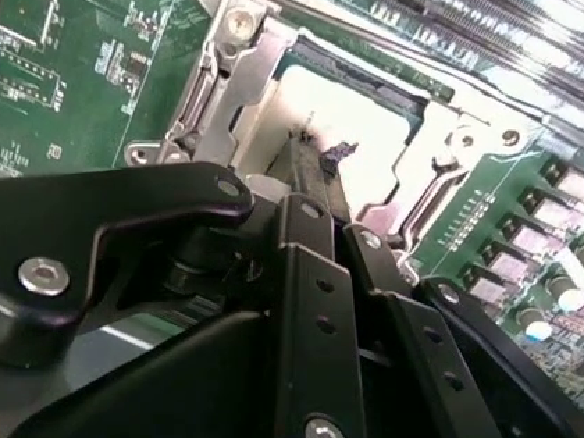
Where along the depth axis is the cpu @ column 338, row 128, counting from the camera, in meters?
0.153 metres
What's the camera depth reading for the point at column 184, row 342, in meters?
0.078 metres
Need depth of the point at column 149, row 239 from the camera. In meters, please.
0.096 metres
